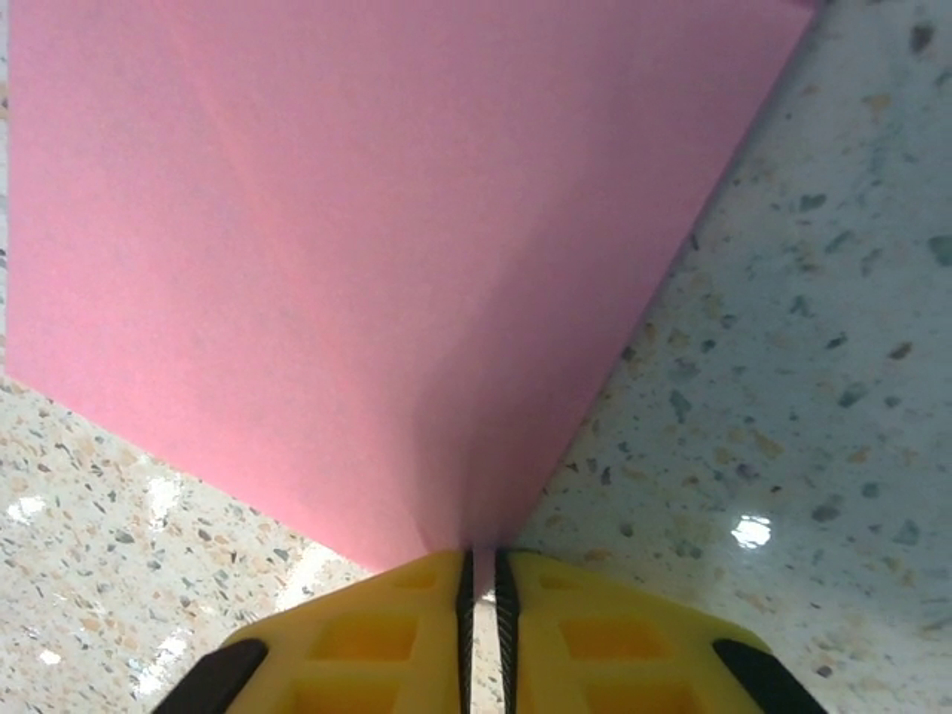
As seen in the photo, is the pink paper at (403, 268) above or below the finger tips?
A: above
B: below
A
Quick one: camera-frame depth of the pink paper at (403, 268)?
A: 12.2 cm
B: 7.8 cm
B
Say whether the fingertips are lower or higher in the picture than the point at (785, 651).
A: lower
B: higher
B
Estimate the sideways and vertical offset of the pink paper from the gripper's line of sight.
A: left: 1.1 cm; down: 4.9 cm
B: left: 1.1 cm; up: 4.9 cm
B
